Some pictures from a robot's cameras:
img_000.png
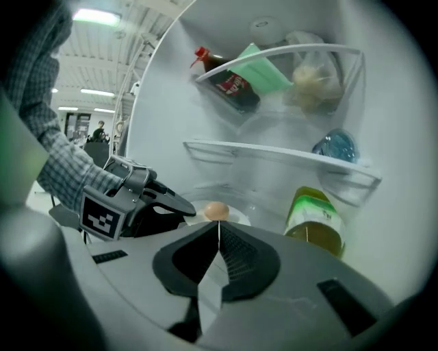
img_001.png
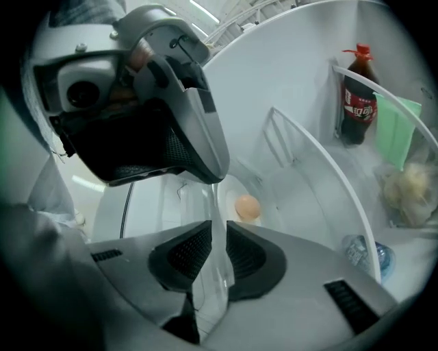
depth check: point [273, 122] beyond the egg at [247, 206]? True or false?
true
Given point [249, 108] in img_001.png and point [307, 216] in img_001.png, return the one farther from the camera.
point [307, 216] in img_001.png
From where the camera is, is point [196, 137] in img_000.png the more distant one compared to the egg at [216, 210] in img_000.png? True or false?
true
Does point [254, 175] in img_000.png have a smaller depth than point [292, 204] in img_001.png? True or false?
false
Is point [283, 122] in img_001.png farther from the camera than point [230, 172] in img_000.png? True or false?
false
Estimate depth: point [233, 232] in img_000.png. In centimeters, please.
8.3 cm
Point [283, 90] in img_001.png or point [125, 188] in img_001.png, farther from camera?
point [125, 188] in img_001.png
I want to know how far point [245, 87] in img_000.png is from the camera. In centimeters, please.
28.7 cm
